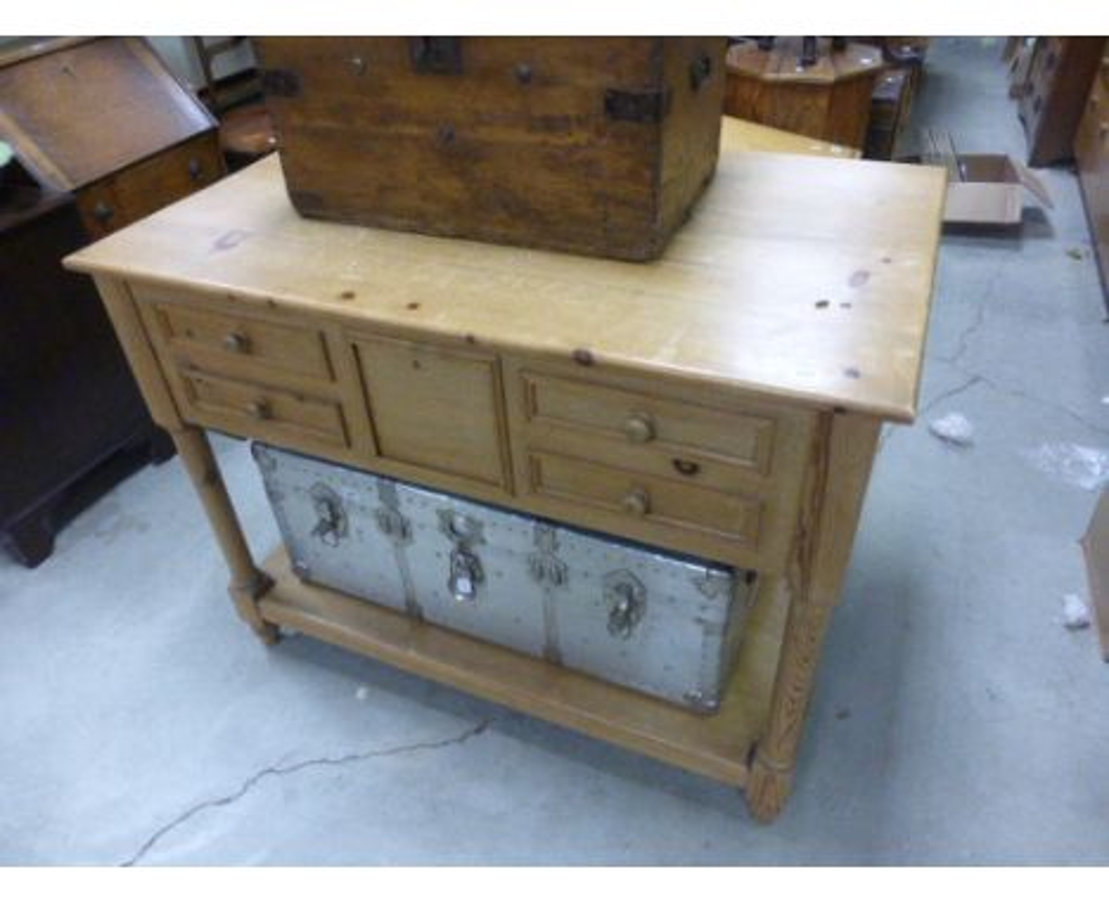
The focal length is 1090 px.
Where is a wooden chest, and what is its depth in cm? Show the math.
Position in the image: (498, 133)
Edges: (276, 124), (716, 143)
Span in pixels = √((716 − 276)² + (143 − 124)²) = 440 px
Physical span ≈ 65.9 cm
Distance = focal length × physical span / span in pixels = 1090 × 65.9 / 440 = 163.3 cm
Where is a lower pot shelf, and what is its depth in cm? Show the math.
Position in the image: (553, 683)
Edges: (259, 607), (761, 721)
Span in pixels = √((761 − 259)² + (721 − 607)²) = 515 px
Physical span ≈ 98.6 cm
Distance = focal length × physical span / span in pixels = 1090 × 98.6 / 515 = 208.7 cm
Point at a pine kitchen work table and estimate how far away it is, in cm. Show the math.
Position in the image: (558, 406)
Edges: (124, 349), (906, 420)
Span in pixels = √((906 − 124)² + (420 − 349)²) = 785 px
Physical span ≈ 117.9 cm
Distance = focal length × physical span / span in pixels = 1090 × 117.9 / 785 = 163.7 cm
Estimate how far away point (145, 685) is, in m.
2.342
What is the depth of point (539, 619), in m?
2.064
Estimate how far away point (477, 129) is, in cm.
163.1
